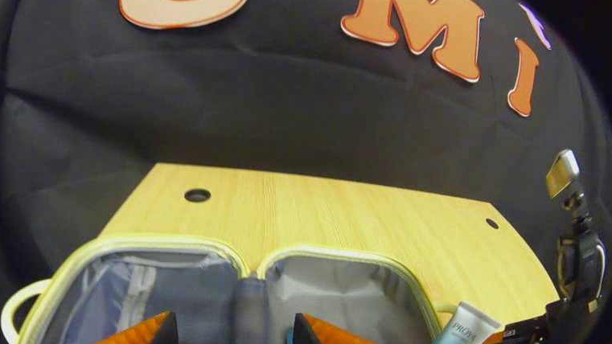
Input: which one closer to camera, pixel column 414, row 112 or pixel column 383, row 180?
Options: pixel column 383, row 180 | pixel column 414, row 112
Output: pixel column 414, row 112
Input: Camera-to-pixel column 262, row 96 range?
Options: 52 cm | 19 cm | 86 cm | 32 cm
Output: 52 cm
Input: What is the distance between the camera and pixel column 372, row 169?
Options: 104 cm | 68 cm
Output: 68 cm
